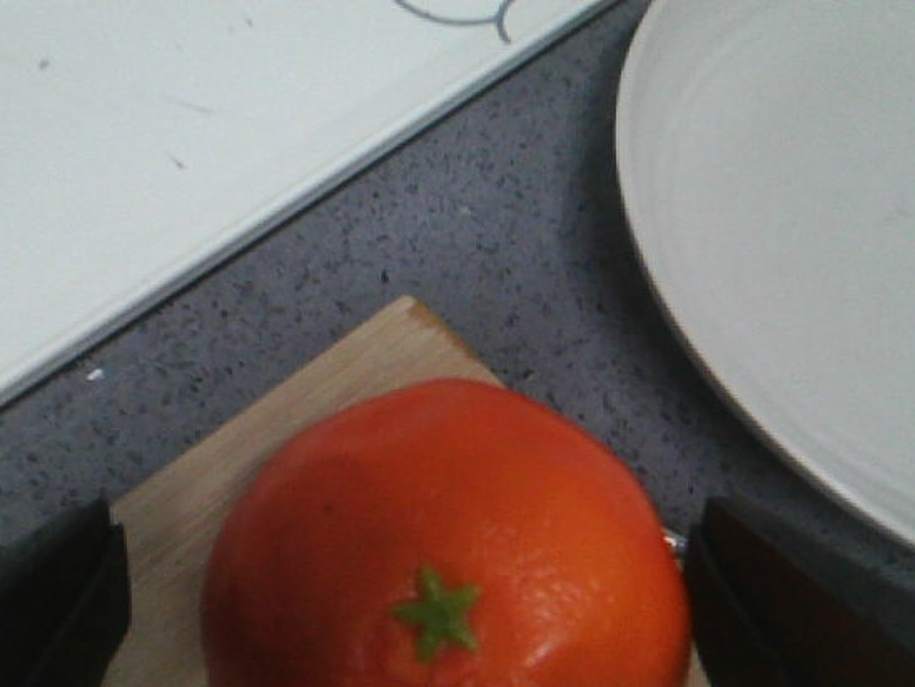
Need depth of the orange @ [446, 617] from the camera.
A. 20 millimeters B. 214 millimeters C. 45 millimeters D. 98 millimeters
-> D. 98 millimeters
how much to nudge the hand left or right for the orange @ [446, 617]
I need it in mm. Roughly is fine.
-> Right: 5 millimeters
